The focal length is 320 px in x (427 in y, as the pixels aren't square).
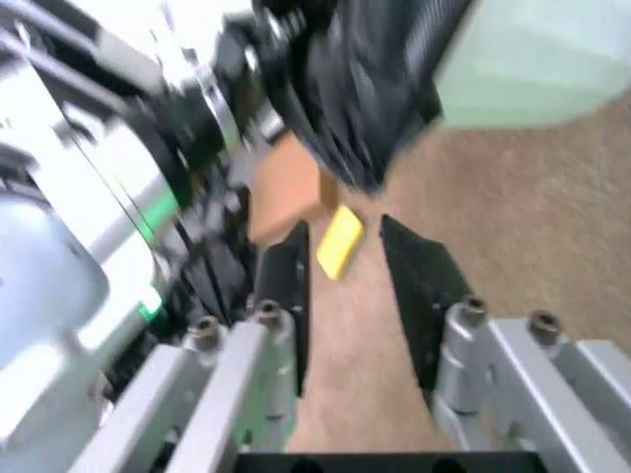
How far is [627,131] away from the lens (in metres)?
0.405

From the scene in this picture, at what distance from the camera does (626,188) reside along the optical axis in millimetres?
393

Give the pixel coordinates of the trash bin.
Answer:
[532, 64]

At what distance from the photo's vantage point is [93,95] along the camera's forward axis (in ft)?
3.636

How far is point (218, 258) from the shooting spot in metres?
0.957
